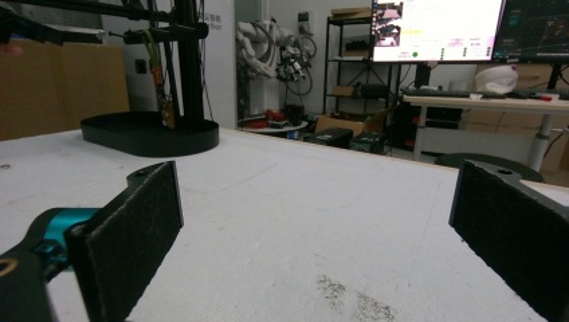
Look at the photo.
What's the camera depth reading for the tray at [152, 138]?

about 0.421 meters

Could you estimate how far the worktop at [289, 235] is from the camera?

about 0.237 meters

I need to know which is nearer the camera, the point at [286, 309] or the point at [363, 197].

the point at [286, 309]

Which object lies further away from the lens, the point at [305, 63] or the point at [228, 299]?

the point at [305, 63]

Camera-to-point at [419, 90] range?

about 1.423 meters

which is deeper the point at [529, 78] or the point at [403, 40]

the point at [529, 78]

